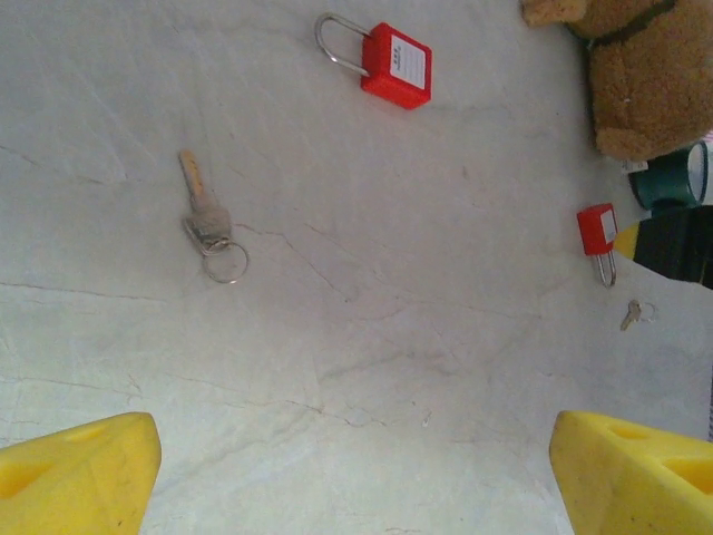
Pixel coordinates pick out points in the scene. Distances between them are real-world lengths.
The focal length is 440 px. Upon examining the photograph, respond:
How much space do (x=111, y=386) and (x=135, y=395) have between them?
0.011 m

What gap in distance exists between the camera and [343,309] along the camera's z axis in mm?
265

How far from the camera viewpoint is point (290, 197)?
0.248m

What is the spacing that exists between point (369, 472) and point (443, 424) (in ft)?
0.230

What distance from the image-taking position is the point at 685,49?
1.283 ft

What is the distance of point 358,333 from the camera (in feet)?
0.887

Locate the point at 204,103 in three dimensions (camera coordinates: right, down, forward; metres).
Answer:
(-0.074, -0.084, 0.221)

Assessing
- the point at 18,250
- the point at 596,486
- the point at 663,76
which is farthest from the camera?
the point at 663,76

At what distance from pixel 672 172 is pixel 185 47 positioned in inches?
20.61

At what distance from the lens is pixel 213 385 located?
21.6 centimetres

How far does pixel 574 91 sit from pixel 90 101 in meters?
0.452

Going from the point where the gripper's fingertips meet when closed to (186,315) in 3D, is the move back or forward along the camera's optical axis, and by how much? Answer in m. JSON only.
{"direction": "forward", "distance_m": 0.117}

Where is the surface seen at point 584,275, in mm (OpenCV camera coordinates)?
(239, 7, 443)

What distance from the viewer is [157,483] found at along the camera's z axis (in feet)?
0.649

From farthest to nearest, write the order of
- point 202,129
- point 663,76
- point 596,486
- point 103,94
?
point 663,76 > point 202,129 > point 103,94 > point 596,486

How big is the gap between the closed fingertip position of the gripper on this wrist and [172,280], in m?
0.146

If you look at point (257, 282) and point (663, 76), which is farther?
point (663, 76)

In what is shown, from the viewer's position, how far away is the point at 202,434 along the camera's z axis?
0.211m

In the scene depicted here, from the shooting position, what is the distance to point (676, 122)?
0.402m

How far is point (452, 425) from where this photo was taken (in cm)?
31.6

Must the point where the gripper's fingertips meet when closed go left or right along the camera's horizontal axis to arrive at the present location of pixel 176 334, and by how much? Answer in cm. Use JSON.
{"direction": "left", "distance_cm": 8.3}

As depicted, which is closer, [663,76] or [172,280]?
[172,280]

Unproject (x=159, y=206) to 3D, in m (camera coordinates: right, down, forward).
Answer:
(-0.090, -0.029, 0.205)

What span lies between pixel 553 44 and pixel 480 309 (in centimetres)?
29.1

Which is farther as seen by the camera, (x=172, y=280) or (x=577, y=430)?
(x=172, y=280)

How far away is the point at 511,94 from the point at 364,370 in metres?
0.281

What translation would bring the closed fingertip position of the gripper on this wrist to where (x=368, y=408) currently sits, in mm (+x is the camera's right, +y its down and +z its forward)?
(10, 51, 179)
